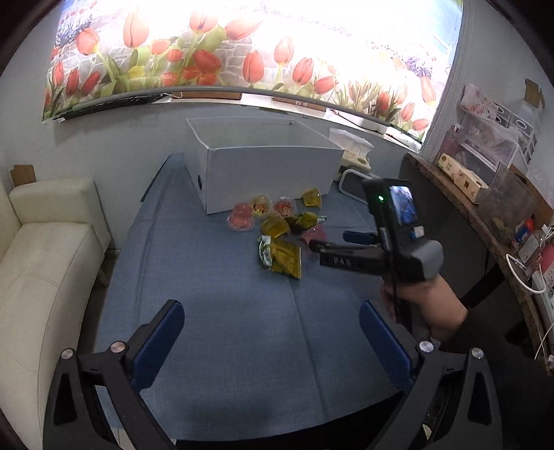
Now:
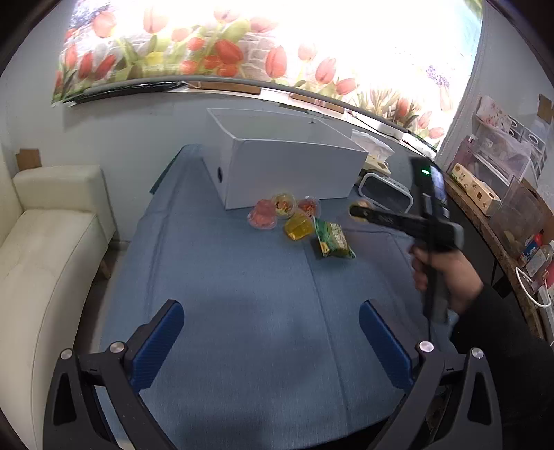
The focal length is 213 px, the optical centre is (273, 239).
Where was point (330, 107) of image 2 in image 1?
[311, 106]
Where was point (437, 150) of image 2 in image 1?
[422, 141]
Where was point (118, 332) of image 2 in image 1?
[111, 332]
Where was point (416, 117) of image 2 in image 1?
[398, 110]
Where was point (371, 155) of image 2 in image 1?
[350, 152]
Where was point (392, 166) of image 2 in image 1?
[375, 160]
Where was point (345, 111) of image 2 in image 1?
[327, 109]
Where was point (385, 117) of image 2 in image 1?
[366, 112]
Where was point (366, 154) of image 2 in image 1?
[343, 152]
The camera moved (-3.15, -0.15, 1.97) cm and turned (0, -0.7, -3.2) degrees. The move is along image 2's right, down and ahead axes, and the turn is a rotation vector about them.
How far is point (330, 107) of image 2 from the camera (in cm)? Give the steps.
Match in image 1: (311, 106)
Lens distortion: too large to triangulate
Depth ~ 69.0 cm
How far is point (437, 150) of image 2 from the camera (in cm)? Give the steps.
Match in image 1: (422, 141)
Lens distortion: too large to triangulate
Depth ~ 64.4 cm
